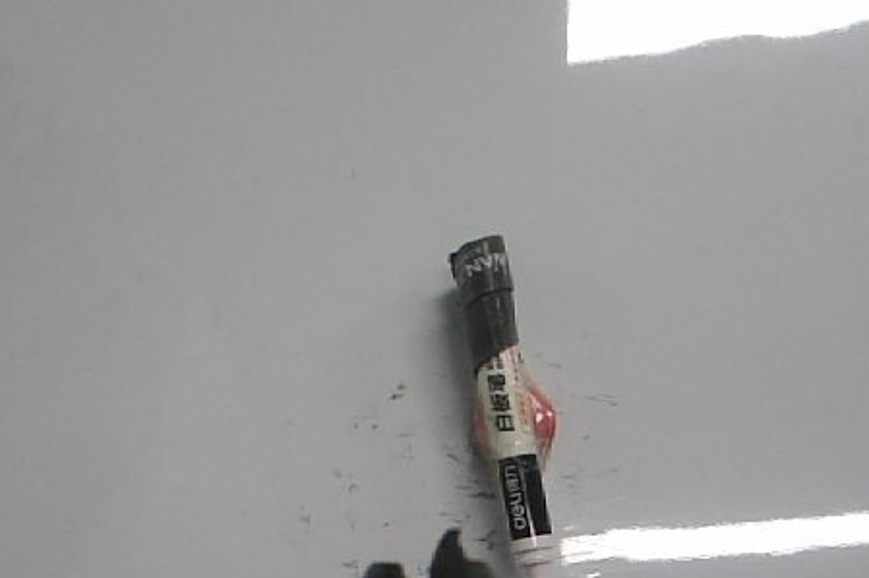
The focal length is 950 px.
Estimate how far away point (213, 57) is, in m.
0.389
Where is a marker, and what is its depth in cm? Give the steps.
Pixel: (515, 418)
Opposite edges: (479, 439), (553, 427)
Size in pixels = √((553 - 479)² + (439 - 427)²) = 75 px
Actual size ≈ 2.8 cm
Distance from the camera = focal length · actual size / size in pixels = 950 · 2.8 / 75 = 35.5 cm
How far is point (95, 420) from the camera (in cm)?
36.1
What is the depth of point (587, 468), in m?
0.346
